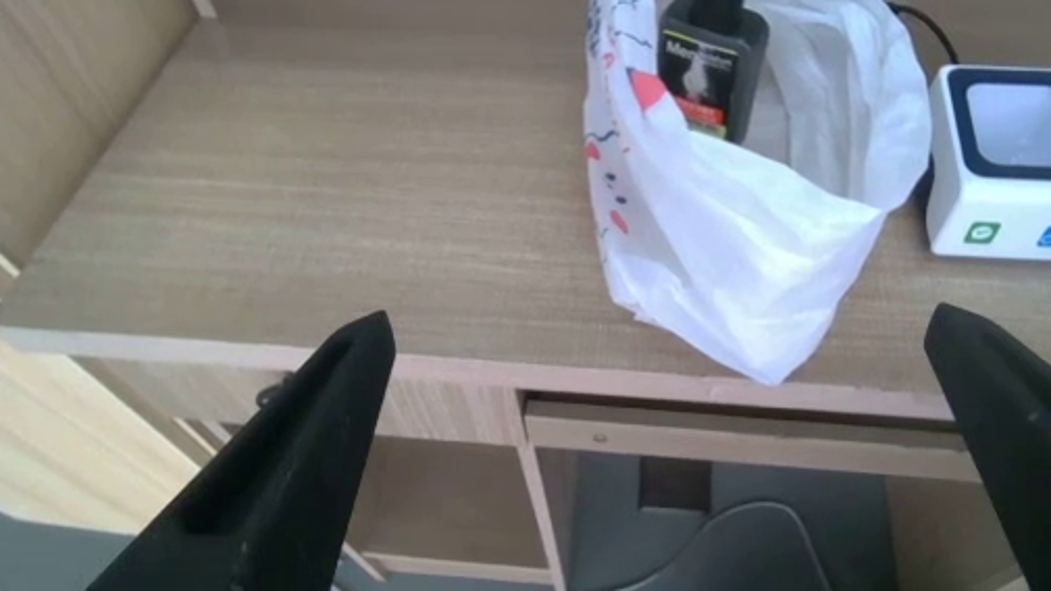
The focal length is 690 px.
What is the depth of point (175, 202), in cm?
44.3
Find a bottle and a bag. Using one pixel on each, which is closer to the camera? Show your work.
Bottle: pixel (714, 34), depth: about 38.0 cm
Bag: pixel (739, 234), depth: about 29.8 cm
Depths: 29.8 < 38.0
Answer: bag
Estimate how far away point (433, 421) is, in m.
0.47
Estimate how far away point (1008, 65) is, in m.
0.52
